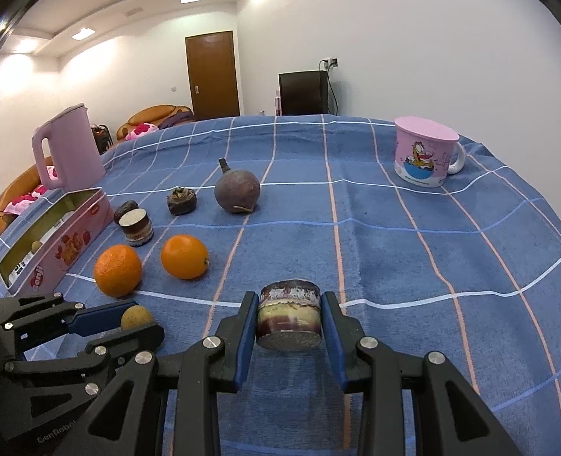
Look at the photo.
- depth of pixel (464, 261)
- 16 centimeters
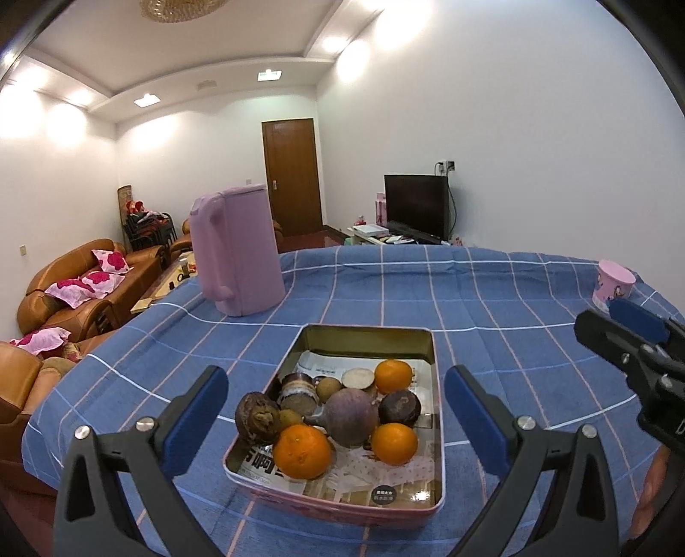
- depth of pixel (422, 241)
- 181 centimeters
